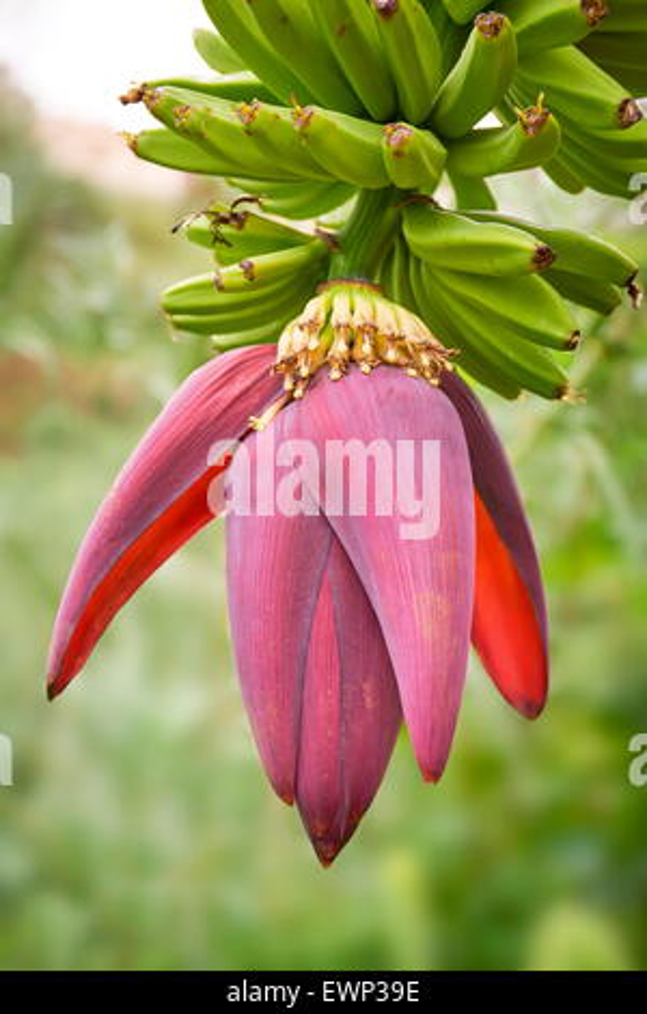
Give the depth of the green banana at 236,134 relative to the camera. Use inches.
37.9 inches
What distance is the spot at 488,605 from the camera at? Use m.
1.020 metres
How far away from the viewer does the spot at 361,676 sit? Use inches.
35.7 inches
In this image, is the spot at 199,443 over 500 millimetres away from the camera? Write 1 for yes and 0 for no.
1
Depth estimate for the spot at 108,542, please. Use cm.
94.4 centimetres
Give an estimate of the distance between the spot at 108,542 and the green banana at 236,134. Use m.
0.213 metres
